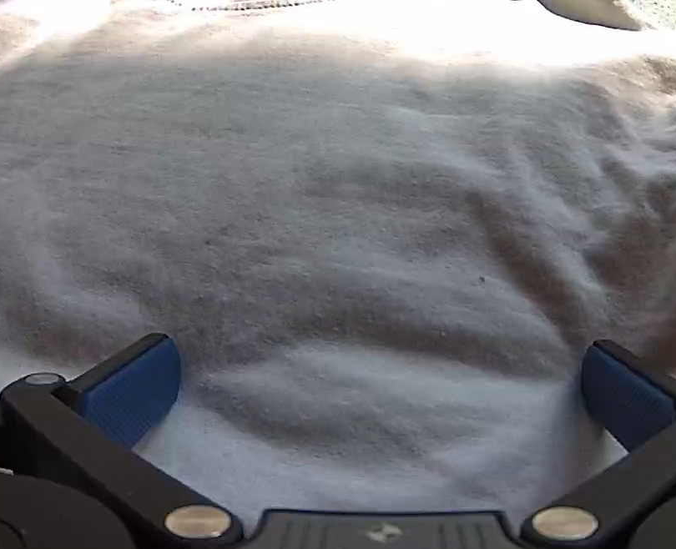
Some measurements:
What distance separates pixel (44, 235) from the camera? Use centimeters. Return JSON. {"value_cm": 17.7}
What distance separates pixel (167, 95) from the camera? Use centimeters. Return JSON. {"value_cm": 20.9}
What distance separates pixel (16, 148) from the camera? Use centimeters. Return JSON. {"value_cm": 20.3}
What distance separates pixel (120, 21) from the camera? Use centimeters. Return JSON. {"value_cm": 24.5}
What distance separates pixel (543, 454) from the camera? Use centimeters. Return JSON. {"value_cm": 12.8}
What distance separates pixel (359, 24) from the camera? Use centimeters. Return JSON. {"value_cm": 22.3}
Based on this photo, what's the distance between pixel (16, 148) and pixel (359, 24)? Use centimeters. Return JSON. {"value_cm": 13.8}
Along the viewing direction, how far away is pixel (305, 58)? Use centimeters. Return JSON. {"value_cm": 21.3}
